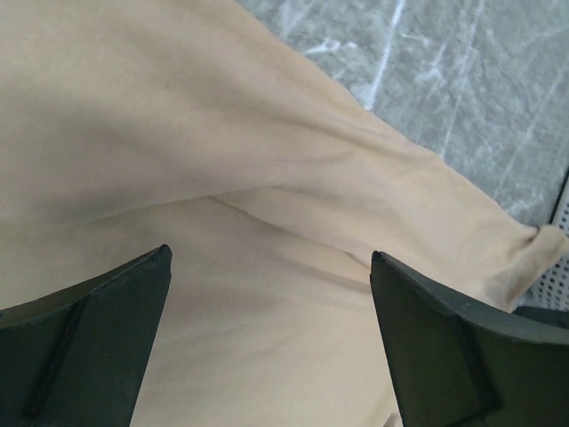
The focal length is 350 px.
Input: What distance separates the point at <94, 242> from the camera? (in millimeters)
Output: Approx. 162 mm
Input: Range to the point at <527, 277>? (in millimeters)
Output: Approx. 470 mm
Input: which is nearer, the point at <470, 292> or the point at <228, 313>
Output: The point at <228, 313>
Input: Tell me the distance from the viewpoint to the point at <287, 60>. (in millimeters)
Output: Approx. 200 mm
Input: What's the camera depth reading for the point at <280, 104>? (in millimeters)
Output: Approx. 204 mm
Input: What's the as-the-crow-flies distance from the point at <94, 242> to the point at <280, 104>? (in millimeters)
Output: Approx. 124 mm
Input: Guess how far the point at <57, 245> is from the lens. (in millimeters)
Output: Approx. 154 mm
